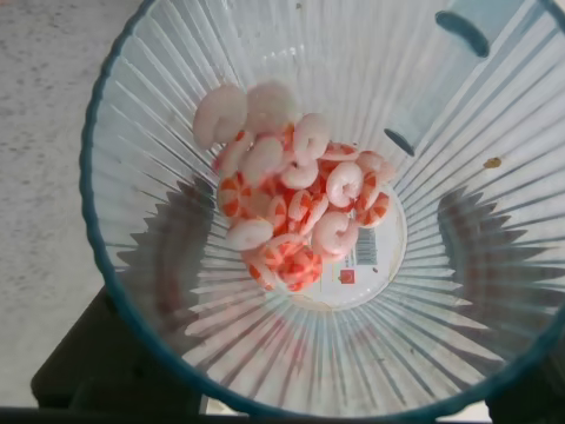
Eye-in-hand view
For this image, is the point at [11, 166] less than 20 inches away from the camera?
Yes

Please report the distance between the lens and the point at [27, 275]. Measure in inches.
12.5

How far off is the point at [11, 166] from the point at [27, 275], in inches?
4.5

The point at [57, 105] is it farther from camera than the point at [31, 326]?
No

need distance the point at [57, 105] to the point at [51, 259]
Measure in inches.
5.8

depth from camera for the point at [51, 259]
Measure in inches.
13.1

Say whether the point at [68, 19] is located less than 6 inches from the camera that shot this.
No

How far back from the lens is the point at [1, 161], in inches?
9.5

